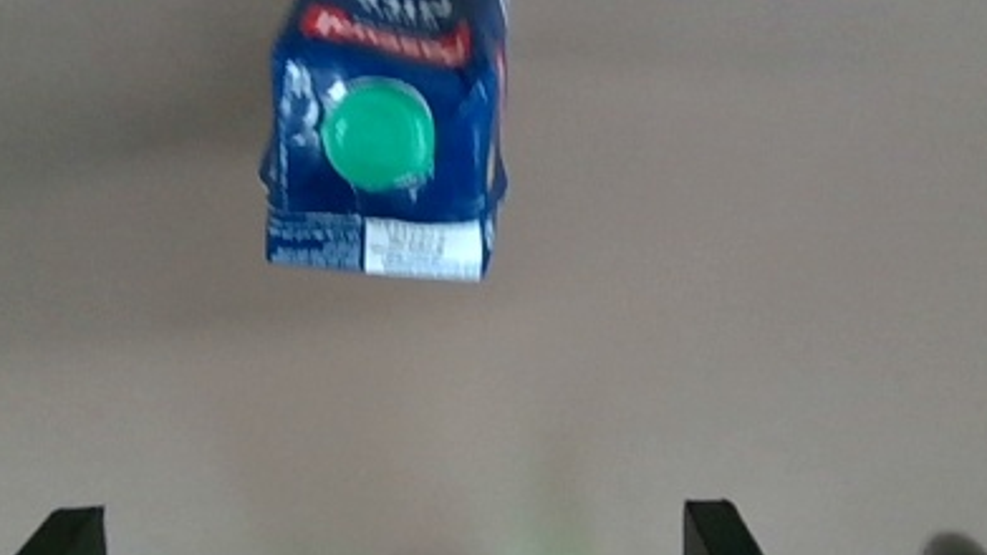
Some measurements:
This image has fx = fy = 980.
Measured along the approach axis, the fingertips are short of the blue milk carton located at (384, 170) by 5 inches.
Relative to my fingers, the blue milk carton is on my left.
In this camera frame, the fingers aim at the blue milk carton once they move up.
